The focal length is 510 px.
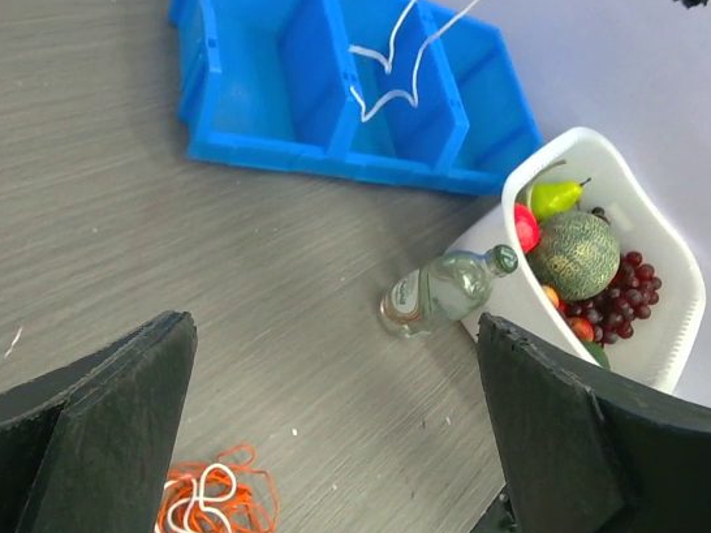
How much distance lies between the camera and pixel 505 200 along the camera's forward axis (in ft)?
1.712

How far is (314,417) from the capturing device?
1.582ft

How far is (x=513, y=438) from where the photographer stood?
0.388 feet

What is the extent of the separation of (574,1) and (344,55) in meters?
0.371

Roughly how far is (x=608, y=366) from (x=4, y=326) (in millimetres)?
617

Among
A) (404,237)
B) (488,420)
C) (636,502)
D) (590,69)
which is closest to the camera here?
(636,502)

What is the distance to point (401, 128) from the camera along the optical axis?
0.678 meters

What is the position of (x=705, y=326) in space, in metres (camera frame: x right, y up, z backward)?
(0.502, -0.086, -0.736)

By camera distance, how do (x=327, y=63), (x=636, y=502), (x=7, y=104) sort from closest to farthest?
(x=636, y=502) → (x=7, y=104) → (x=327, y=63)

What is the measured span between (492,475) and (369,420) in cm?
16.7

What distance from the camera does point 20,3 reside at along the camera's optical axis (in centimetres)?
48.6

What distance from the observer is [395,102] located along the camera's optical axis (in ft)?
2.263

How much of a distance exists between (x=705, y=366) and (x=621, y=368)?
227 millimetres

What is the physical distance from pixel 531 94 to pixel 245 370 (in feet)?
1.970

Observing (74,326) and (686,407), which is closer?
(686,407)

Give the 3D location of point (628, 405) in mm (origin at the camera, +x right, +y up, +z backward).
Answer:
(42, -22, -80)

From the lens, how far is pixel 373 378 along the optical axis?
0.534 m

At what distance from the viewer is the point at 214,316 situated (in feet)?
1.537

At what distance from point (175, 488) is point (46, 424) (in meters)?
0.362

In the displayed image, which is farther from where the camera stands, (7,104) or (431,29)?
(431,29)

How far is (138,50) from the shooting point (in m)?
0.537

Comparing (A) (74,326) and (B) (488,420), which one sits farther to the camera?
(B) (488,420)

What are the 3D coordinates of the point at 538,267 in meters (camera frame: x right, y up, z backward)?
(0.237, -0.002, -0.667)
